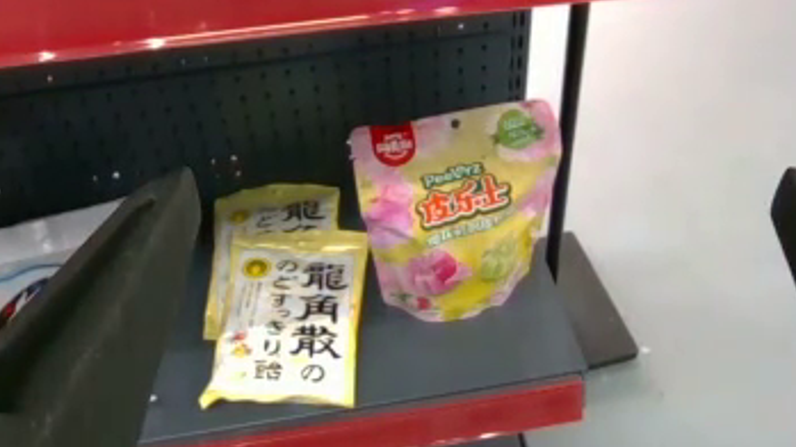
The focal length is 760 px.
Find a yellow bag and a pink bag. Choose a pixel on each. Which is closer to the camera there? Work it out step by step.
Yellow bag: at (286, 288), depth ~ 72.7 cm
Pink bag: at (457, 204), depth ~ 65.5 cm
Comparison: 65.5 < 72.7
Answer: pink bag
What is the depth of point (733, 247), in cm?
159.2
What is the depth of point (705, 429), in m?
1.295
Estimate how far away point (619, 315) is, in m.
1.421
